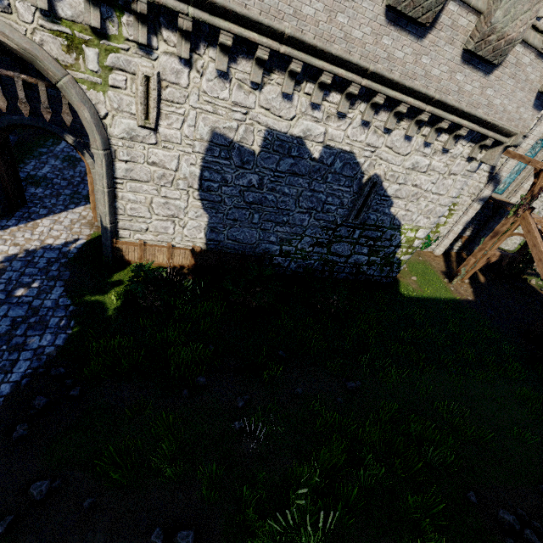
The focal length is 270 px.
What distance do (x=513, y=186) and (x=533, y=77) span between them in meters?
12.1

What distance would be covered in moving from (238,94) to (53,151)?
13.1m

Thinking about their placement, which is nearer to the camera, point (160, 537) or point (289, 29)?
point (160, 537)

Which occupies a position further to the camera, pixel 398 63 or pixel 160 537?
pixel 398 63

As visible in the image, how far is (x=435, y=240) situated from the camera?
65.7 ft

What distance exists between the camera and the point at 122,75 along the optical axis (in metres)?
7.18

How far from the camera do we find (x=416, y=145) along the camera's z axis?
10492 mm

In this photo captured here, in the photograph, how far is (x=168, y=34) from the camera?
6855 mm

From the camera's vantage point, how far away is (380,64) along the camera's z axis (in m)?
7.95

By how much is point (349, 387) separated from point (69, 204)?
14224mm

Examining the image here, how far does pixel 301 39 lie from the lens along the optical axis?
7.11 metres

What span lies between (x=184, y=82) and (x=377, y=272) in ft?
40.8

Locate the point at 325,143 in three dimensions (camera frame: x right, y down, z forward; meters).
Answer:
(1.91, -4.53, 9.64)

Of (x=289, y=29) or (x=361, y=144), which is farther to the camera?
(x=361, y=144)

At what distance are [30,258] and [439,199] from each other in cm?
1683

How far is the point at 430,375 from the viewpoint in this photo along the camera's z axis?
35.2 ft

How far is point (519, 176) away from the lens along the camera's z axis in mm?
18281

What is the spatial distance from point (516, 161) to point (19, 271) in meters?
25.4

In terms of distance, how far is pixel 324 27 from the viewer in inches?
280

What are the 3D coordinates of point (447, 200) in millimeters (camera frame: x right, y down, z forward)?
(8263, -3325, 12742)

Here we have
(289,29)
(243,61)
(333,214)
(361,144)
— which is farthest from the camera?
(333,214)

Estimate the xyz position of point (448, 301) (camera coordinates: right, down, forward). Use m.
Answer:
(10.57, 1.80, 16.22)

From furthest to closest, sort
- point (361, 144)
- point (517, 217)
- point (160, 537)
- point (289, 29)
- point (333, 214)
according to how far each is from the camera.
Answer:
point (517, 217)
point (333, 214)
point (361, 144)
point (289, 29)
point (160, 537)
